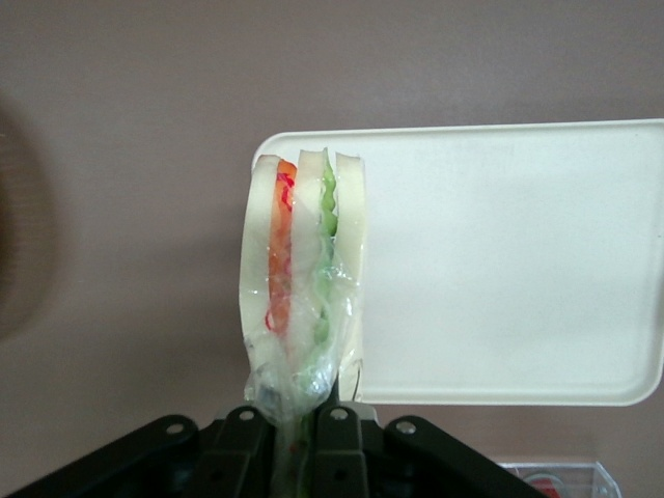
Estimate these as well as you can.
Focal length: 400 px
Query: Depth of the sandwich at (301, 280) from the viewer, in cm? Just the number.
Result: 14.3
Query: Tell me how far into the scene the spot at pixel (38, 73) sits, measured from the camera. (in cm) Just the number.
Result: 37.3
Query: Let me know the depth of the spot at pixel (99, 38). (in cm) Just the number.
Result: 36.3
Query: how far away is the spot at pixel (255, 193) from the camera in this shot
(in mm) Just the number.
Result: 168
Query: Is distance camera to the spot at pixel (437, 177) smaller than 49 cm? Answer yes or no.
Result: Yes.
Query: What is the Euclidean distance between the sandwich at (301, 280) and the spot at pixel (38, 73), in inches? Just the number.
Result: 15.4
